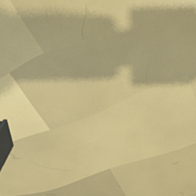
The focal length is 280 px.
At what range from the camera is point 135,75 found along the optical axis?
16.0 centimetres

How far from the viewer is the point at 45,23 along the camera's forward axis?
0.488ft

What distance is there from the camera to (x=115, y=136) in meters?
0.185

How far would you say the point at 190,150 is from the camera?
0.186m

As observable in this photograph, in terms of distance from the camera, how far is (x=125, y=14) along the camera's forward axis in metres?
0.142
